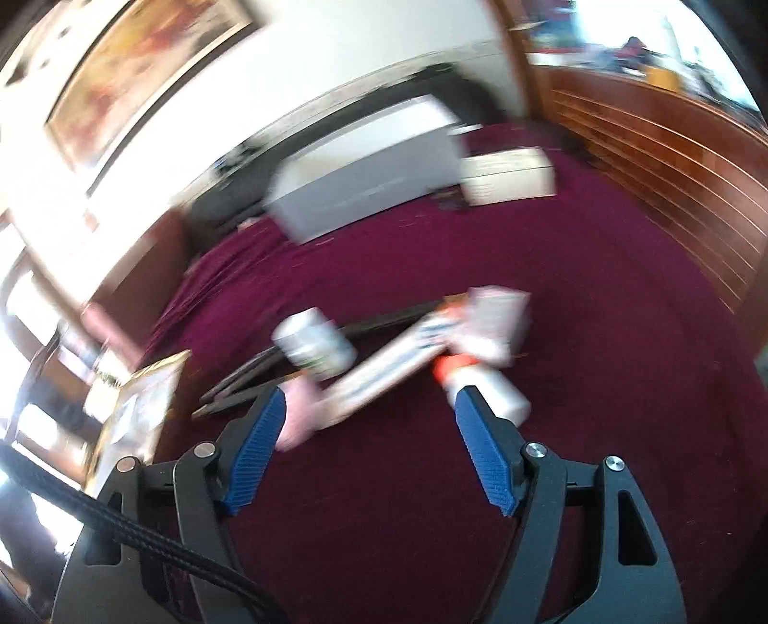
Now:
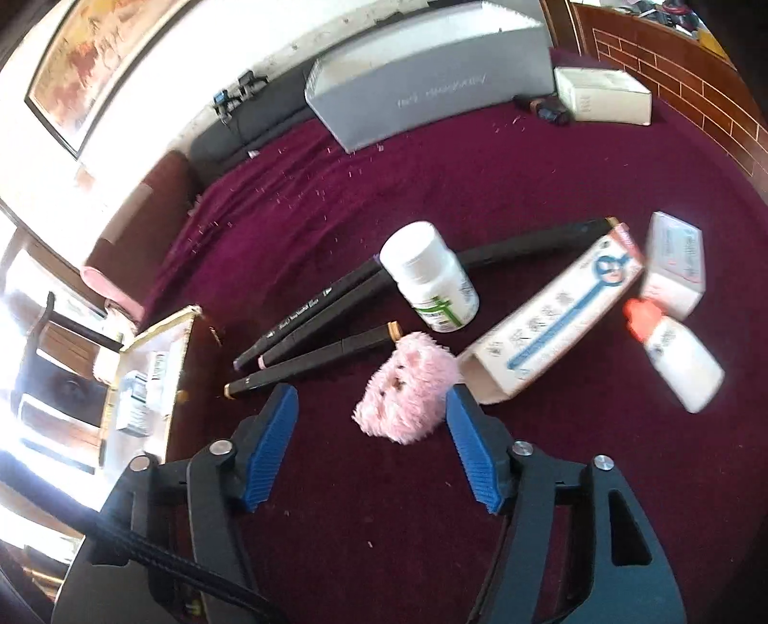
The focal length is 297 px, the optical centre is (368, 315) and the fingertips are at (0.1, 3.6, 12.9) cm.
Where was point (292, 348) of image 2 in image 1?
[238, 387]
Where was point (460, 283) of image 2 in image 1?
[334, 347]
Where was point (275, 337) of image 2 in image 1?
[229, 380]
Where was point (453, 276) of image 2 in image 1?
[328, 343]
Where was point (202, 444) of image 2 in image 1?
[184, 450]
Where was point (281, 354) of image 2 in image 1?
[231, 391]
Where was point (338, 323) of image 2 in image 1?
[267, 371]
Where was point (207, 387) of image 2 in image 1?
[184, 413]
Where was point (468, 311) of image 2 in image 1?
[340, 365]
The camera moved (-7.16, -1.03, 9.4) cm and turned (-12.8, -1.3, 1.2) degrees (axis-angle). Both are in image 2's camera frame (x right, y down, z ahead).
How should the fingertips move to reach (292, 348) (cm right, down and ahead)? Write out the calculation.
Same point in image 1: (238, 387)
Lens distortion: too large to triangulate
Depth ≈ 19.8 cm
Right of the camera ≈ -5.3 cm
Down from the camera ≈ 2.3 cm
Offset = (right, down, depth) − fingertips = (-5.3, 2.3, 19.8) − (0.1, 3.6, 12.9) = (-5.4, -1.3, 6.9) cm
Between the fingers? no
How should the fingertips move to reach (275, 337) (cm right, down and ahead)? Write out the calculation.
Same point in image 1: (229, 380)
Lens distortion: too large to triangulate
Depth ≈ 20.9 cm
Right of the camera ≈ -6.8 cm
Down from the camera ≈ 1.6 cm
Offset = (right, down, depth) − fingertips = (-6.8, 1.6, 20.9) − (0.1, 3.6, 12.9) = (-6.9, -2.0, 8.0) cm
Between the fingers? no
